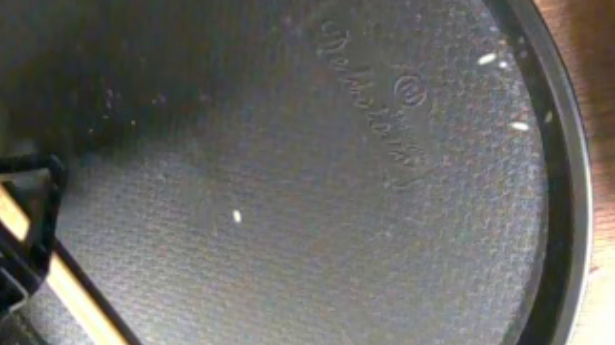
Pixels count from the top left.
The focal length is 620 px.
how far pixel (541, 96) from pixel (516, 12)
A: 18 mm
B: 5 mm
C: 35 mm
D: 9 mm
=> C
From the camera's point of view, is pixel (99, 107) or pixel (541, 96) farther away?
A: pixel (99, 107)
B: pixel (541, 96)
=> A
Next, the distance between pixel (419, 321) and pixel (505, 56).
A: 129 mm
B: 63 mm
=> A
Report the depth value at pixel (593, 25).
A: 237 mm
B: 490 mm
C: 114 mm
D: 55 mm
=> A
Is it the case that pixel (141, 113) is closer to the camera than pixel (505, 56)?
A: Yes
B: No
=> B
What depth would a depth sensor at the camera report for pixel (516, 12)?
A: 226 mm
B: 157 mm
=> A
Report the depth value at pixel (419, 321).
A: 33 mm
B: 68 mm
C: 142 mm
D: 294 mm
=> D
